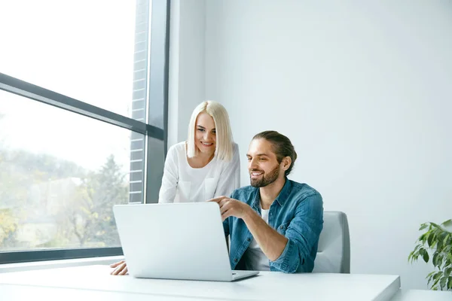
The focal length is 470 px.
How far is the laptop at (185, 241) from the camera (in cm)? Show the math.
Edge pixels: (127, 271), (259, 271)
Physical size ≈ 34.7 cm
Apparent size = 259 - 127 = 132 px
Distance = focal length * physical size / apparent size = 470 * 34.7 / 132 = 123.6 cm
